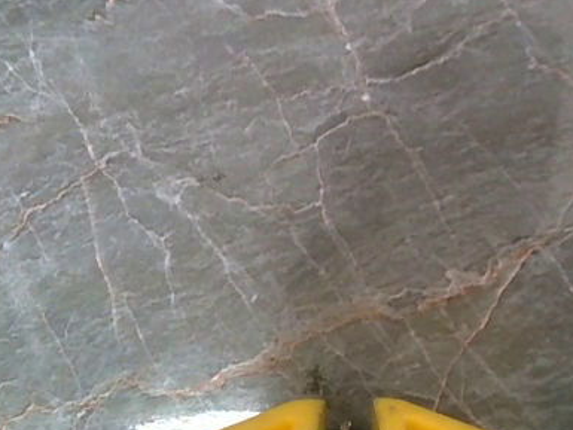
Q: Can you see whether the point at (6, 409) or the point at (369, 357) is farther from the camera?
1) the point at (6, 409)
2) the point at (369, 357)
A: 1
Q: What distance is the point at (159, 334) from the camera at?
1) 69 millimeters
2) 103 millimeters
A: 2
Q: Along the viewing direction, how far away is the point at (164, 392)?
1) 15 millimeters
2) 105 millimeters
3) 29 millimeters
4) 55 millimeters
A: 2
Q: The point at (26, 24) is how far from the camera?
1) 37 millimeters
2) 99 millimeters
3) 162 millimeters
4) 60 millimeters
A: 2
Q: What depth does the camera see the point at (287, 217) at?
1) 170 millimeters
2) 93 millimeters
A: 2
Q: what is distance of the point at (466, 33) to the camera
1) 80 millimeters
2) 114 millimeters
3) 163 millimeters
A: 1
